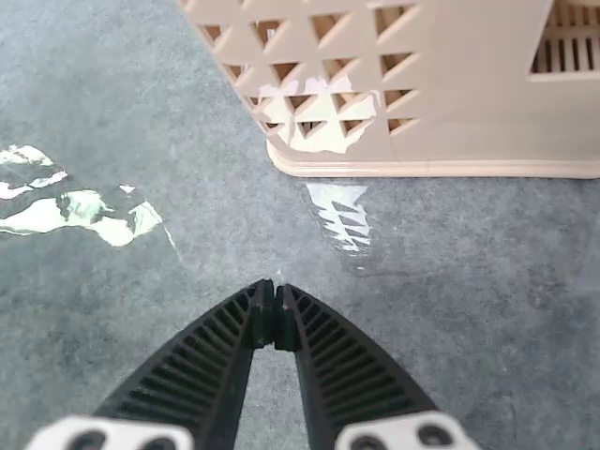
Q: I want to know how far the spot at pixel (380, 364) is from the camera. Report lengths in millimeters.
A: Maybe 93 mm.
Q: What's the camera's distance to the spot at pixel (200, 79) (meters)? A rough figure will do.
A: Approximately 0.23 m.
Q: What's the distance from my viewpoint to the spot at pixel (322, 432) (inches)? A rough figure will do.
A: It's roughly 3 in from the lens.
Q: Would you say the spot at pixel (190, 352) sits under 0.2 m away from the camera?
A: Yes
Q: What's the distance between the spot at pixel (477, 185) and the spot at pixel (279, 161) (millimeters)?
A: Close to 84 mm.
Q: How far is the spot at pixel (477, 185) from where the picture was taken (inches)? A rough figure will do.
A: Depth: 7 in.
